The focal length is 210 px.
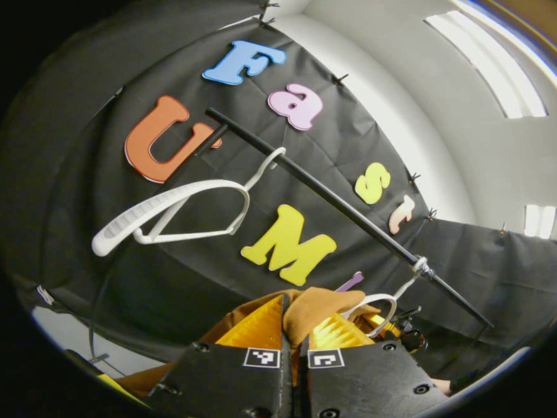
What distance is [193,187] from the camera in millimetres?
138

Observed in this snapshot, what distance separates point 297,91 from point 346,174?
456mm

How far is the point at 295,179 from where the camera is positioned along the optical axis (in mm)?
712

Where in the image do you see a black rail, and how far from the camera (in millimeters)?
(338, 204), 253 millimeters

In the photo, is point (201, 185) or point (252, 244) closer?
point (201, 185)

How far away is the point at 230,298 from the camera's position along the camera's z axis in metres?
0.679

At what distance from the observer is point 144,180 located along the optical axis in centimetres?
53.9

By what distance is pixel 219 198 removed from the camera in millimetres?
625

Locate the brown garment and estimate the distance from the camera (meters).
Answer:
[311,310], 0.113 meters

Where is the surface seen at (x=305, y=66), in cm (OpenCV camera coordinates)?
(10.6, -73.6, 69.6)

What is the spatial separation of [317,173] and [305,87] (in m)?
0.432

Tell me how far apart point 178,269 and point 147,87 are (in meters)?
0.734

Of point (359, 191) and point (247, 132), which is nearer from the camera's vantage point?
point (247, 132)

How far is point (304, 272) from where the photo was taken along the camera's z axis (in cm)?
75.4

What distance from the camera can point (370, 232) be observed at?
0.805 feet

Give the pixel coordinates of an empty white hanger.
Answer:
(172, 219)

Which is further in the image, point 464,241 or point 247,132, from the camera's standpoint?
point 464,241

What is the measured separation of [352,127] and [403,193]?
0.521m

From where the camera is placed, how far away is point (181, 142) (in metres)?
0.566

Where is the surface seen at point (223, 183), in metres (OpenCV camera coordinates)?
(-0.053, -0.028, 0.186)
